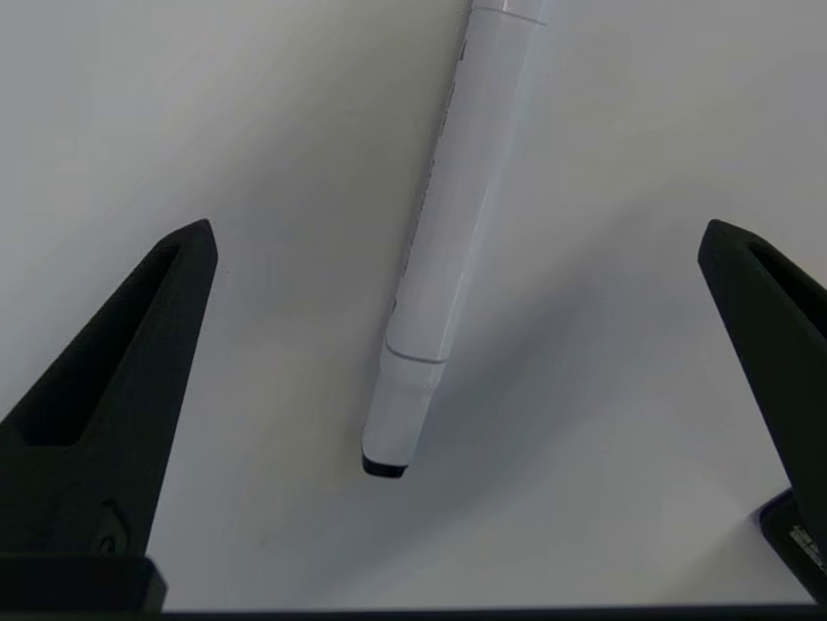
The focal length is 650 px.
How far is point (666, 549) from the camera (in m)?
0.20
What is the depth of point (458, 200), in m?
0.15
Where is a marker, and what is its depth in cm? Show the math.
Position in the image: (457, 193)
Opposite edges: (426, 177), (498, 196)
Size in the image = sqrt((498 - 426)^2 + (196 - 177)^2) = 74 px
Real size: about 1.7 cm
Depth = focal length * real size / size in the image = 650 * 1.7 / 74 = 14.9 cm
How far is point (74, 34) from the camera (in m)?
0.14
